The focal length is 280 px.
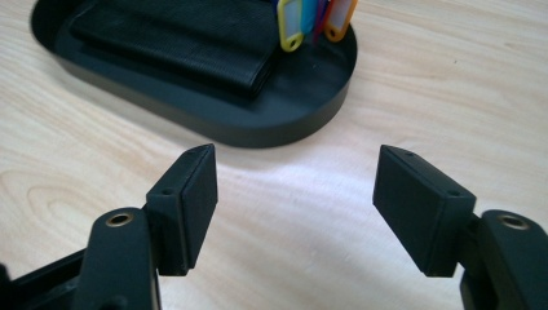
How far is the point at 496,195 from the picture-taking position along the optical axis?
0.18 m

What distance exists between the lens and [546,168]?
190mm

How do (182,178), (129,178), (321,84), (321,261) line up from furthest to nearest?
1. (321,84)
2. (129,178)
3. (321,261)
4. (182,178)

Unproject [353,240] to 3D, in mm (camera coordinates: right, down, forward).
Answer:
(49, 53, 173)

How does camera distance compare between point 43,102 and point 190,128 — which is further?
point 43,102

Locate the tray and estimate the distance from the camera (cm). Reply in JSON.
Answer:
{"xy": [259, 129], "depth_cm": 18.2}

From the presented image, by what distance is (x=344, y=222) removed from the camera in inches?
7.01

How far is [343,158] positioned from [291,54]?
10.8cm

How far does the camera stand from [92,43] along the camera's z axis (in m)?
0.25

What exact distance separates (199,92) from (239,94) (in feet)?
0.12

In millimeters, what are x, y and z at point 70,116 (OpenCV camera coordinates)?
(-166, -31, 228)

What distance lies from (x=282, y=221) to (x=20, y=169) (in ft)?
0.65

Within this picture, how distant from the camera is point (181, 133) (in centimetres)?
21.5

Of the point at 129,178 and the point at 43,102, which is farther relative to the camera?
the point at 43,102

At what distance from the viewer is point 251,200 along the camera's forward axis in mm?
188

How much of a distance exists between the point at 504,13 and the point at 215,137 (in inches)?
11.62

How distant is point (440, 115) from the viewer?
0.701 feet

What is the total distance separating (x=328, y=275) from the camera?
0.16 m
